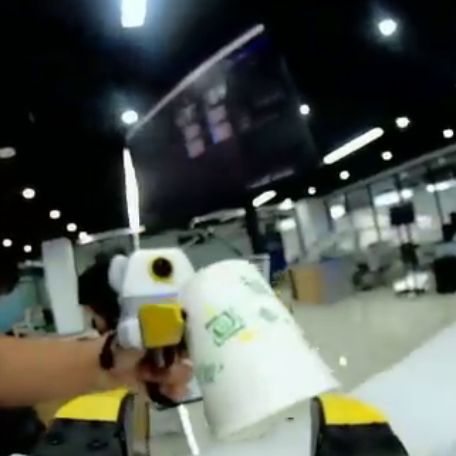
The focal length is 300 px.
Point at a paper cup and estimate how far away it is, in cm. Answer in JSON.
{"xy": [257, 368], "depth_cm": 12.4}
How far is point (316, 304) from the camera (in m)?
5.35
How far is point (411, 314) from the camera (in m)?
3.49
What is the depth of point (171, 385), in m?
0.27
